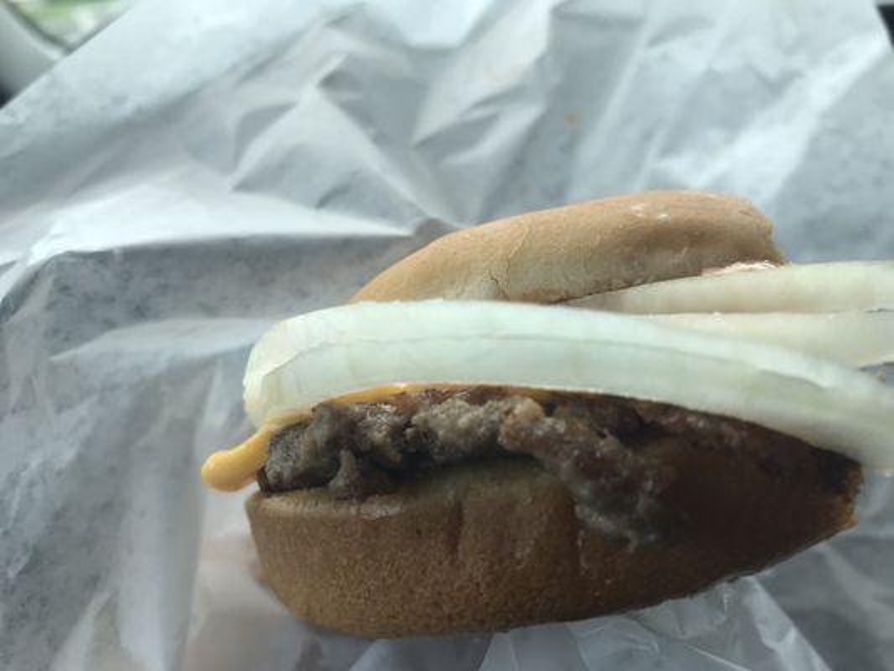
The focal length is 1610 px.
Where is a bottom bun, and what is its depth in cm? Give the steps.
Pixel: (529, 542)
Opposite edges: (262, 567), (851, 512)
Span in pixels = √((851 − 262)² + (567 − 512)²) = 592 px
Real span ≈ 9.1 cm
Distance from the camera = focal length × real span ÷ span in pixels = 1610 × 9.1 ÷ 592 = 24.7 cm
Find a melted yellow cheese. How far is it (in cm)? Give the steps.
Pixel: (259, 445)
Opposite edges: (202, 472), (547, 391)
Span in pixels = √((547 − 202)² + (472 − 391)²) = 354 px
Real span ≈ 6.5 cm
Distance from the camera = focal length × real span ÷ span in pixels = 1610 × 6.5 ÷ 354 = 29.6 cm
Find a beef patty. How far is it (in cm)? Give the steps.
Pixel: (545, 433)
Opposite edges: (274, 438), (852, 463)
Span in pixels = √((852 − 274)² + (463 − 438)²) = 579 px
Real span ≈ 8.8 cm
Distance from the camera = focal length × real span ÷ span in pixels = 1610 × 8.8 ÷ 579 = 24.5 cm
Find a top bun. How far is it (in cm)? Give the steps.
Pixel: (582, 249)
Opposite edges: (351, 299), (770, 222)
Span in pixels = √((770 − 351)² + (299 − 222)²) = 426 px
Real span ≈ 7.0 cm
Distance from the camera = focal length × real span ÷ span in pixels = 1610 × 7.0 ÷ 426 = 26.5 cm
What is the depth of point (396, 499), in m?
0.255
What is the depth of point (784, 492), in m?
0.242
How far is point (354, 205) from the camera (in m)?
0.358
